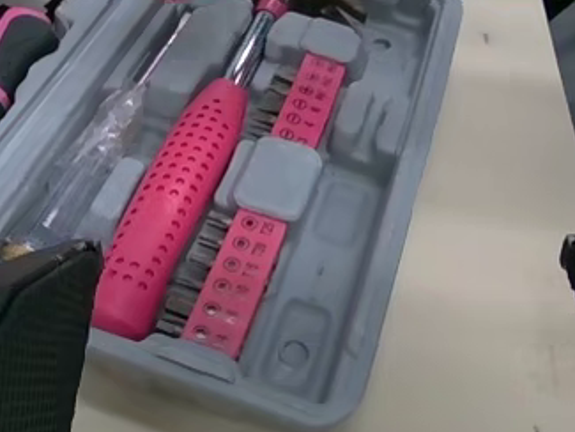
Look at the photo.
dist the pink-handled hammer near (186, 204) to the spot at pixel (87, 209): 1.2 inches
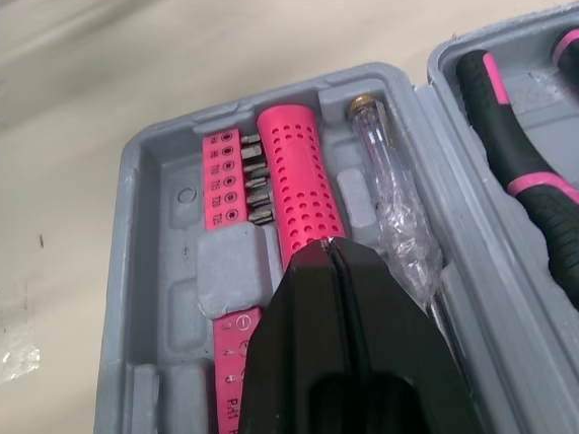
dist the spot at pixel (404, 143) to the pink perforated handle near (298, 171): 1.5 inches
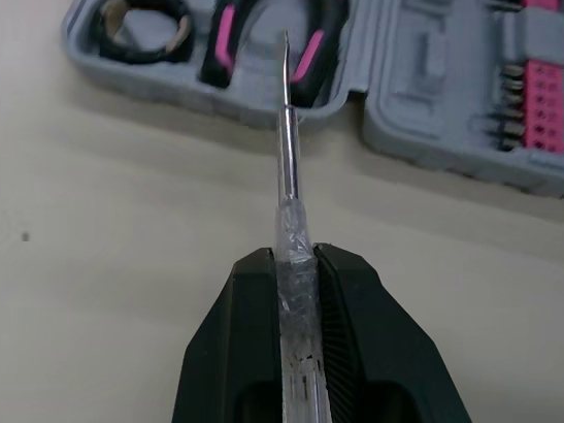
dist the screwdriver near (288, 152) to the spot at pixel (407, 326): 2.4 inches
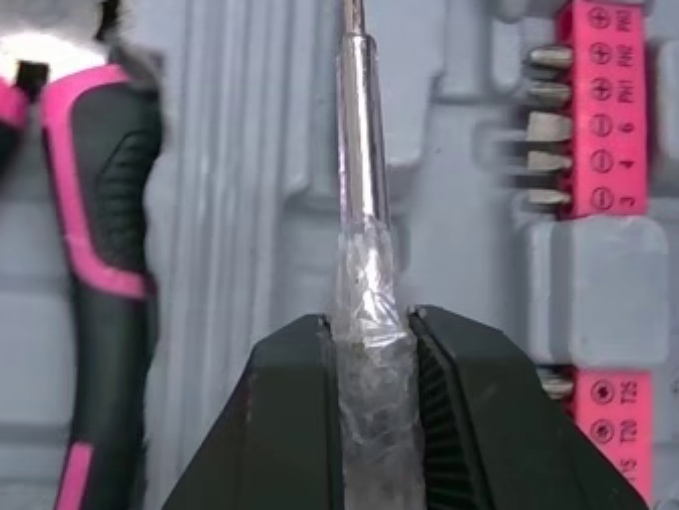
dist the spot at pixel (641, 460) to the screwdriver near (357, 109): 3.6 inches
